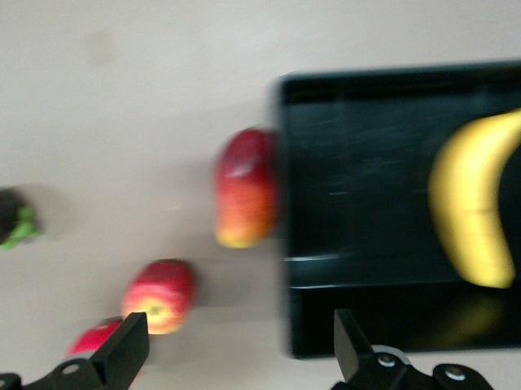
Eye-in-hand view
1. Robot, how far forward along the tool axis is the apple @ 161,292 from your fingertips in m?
0.145
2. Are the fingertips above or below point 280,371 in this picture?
above
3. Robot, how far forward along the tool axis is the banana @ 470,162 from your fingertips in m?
0.139
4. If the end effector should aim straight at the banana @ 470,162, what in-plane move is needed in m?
right: 0.206, up: 0.085
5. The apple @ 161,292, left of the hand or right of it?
left
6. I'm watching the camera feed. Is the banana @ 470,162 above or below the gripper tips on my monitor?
above
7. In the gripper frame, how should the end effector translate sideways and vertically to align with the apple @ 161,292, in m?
left: 0.091, down: 0.044
